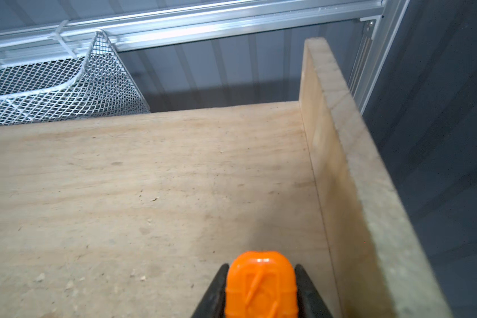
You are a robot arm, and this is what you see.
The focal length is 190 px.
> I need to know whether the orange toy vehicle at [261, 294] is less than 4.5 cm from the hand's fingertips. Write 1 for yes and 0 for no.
1
